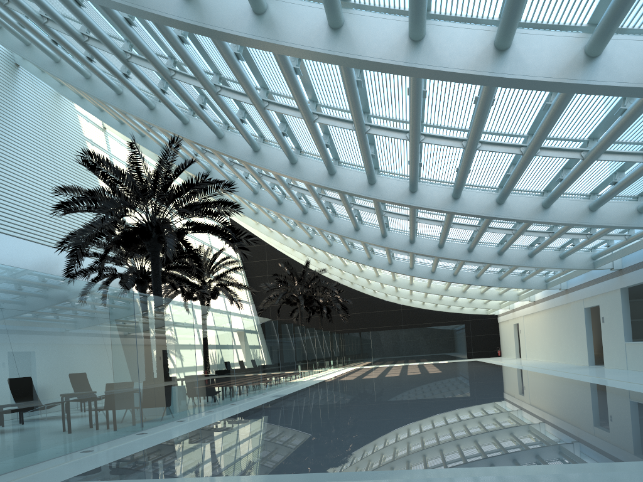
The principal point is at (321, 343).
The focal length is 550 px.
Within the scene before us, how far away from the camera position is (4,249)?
55.7 ft

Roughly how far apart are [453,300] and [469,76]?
100.0 ft

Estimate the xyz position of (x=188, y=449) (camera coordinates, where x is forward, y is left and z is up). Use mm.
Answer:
(7979, 1945, -1558)

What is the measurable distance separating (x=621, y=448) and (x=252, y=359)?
1304 centimetres

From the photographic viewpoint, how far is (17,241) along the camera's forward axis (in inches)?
697

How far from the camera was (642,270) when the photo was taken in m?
15.8

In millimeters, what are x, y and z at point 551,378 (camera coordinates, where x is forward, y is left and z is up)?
(16945, -7104, -1093)

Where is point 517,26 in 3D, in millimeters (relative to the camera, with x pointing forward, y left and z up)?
(6205, -2224, 3585)

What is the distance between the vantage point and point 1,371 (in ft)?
22.5

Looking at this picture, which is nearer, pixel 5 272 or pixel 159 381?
pixel 5 272

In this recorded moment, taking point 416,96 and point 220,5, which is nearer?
point 220,5

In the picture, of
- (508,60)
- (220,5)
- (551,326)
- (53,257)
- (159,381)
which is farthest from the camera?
(551,326)

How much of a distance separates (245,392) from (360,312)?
27559 mm

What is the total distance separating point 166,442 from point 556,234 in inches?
441

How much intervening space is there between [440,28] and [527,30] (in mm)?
949

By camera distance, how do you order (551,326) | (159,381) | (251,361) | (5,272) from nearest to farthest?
(5,272), (159,381), (251,361), (551,326)

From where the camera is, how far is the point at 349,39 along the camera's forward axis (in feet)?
20.9

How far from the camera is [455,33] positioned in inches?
243

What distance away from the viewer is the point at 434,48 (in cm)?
620

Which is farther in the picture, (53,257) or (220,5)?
(53,257)

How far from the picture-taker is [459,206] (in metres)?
12.1

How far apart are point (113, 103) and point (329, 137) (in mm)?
5969

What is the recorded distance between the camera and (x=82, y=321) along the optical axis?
865 cm
